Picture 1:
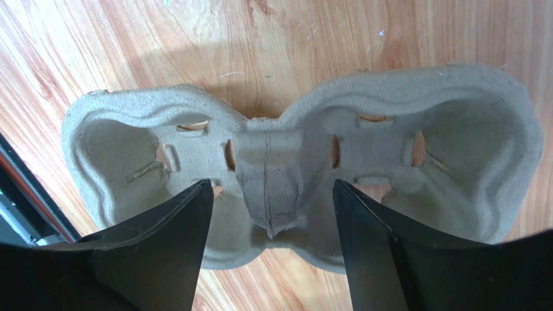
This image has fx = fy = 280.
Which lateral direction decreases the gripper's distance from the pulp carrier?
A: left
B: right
B
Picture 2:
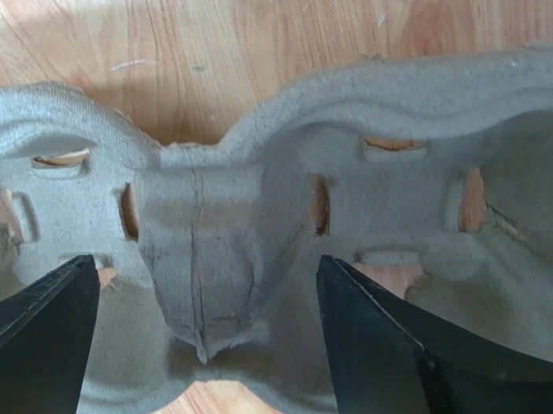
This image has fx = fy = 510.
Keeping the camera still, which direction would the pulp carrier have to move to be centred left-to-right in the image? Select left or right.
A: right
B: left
B
